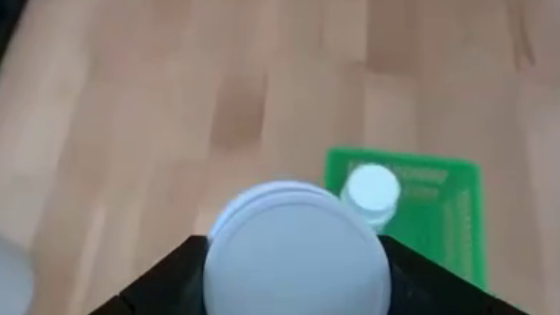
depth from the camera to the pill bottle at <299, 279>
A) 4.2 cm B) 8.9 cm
B
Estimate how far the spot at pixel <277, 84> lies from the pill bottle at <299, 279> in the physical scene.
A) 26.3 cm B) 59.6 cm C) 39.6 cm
C
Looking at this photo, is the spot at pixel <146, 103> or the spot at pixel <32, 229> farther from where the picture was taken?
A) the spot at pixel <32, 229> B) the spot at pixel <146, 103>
B
